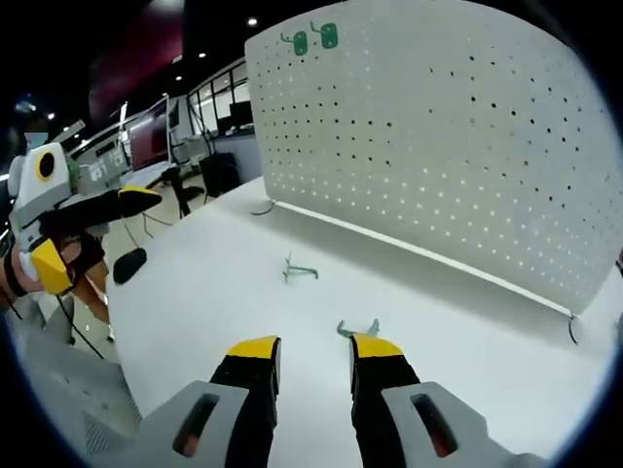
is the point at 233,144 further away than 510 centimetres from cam no
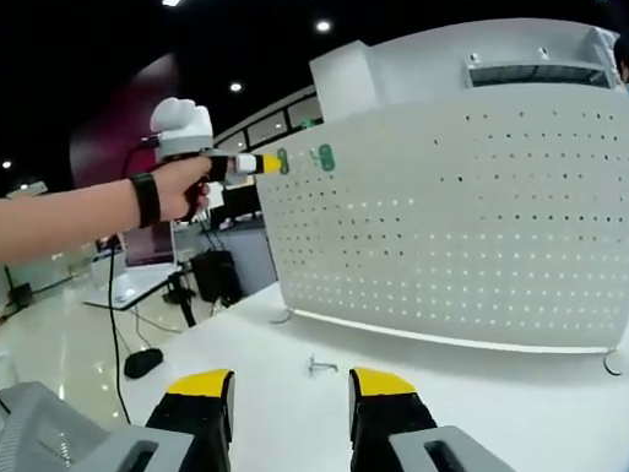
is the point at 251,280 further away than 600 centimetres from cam no
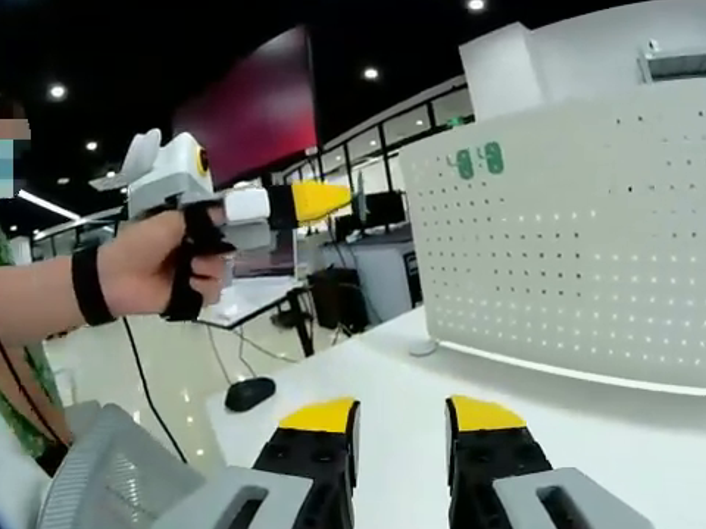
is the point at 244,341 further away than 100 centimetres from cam yes
